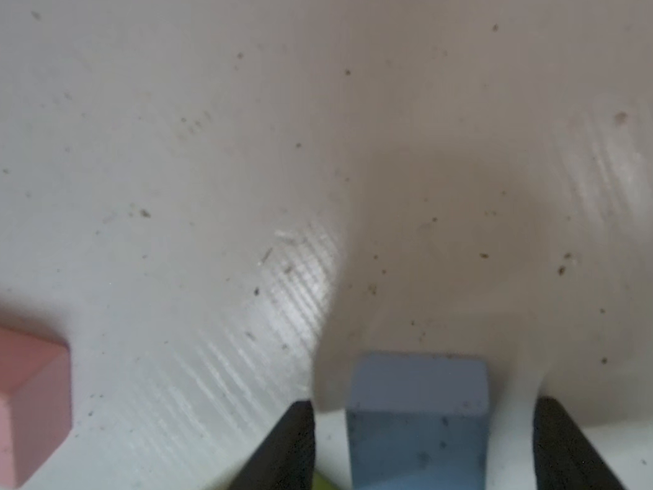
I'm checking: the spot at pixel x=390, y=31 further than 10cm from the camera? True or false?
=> False.
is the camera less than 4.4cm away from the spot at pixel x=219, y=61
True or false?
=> False.
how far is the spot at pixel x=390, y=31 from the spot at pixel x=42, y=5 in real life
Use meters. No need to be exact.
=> Approx. 0.06m.
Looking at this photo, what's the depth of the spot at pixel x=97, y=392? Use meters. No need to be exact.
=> Approx. 0.13m.
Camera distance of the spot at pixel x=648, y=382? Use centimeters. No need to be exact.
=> Approx. 9cm.
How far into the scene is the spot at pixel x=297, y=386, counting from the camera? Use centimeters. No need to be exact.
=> Approx. 11cm.
